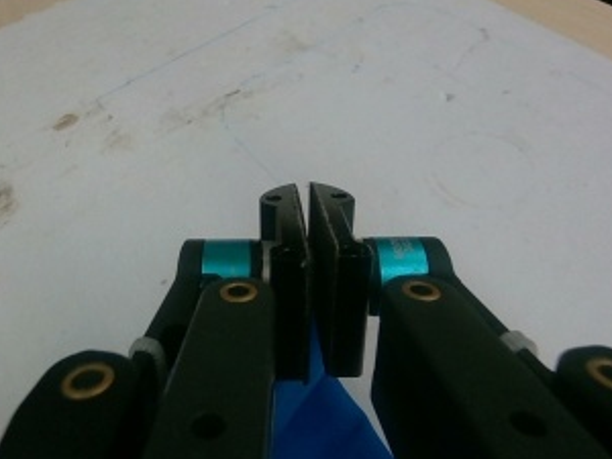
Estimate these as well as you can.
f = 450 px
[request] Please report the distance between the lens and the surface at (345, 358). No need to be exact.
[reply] 9 cm
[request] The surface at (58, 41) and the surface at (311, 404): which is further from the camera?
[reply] the surface at (58, 41)
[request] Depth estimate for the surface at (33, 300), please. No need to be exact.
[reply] 20 cm
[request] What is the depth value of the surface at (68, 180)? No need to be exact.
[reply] 24 cm
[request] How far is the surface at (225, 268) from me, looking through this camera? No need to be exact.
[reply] 9 cm
